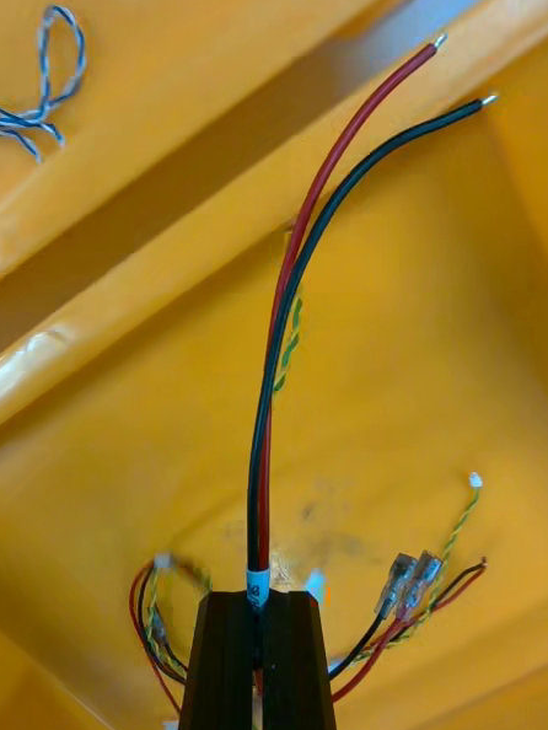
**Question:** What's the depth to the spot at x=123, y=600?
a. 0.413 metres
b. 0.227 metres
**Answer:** b. 0.227 metres

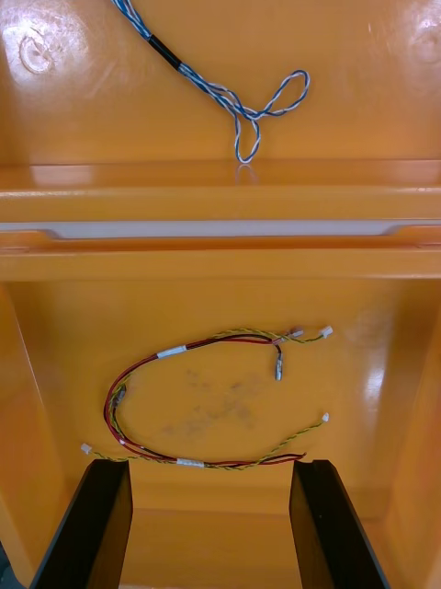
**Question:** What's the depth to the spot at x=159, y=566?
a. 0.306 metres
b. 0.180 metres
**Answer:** a. 0.306 metres

